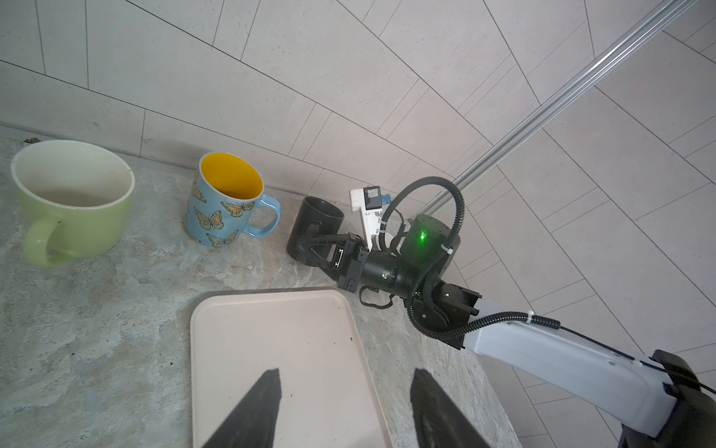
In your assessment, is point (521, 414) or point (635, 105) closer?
point (635, 105)

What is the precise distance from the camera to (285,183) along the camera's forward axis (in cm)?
59.0

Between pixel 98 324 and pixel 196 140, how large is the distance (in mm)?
299

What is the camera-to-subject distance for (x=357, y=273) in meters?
0.358

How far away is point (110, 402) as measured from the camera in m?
0.247

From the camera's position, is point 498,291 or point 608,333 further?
point 498,291

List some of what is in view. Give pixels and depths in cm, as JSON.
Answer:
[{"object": "tray", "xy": [271, 349], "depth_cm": 36.6}]

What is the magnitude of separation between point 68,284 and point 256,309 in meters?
0.209

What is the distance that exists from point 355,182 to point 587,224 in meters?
0.580

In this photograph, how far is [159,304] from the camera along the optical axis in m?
0.315

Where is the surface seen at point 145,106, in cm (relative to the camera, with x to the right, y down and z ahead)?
(-30.0, -18.5, 37.2)

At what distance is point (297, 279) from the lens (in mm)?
465

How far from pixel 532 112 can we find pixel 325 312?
2.422ft

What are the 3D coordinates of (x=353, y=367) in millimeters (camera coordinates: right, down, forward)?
(13, 210, 433)

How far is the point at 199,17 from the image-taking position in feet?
1.040

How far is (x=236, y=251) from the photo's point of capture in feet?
1.378

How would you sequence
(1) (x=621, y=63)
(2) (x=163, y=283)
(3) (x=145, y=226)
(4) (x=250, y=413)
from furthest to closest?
(1) (x=621, y=63), (3) (x=145, y=226), (2) (x=163, y=283), (4) (x=250, y=413)

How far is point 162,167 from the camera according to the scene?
419 millimetres
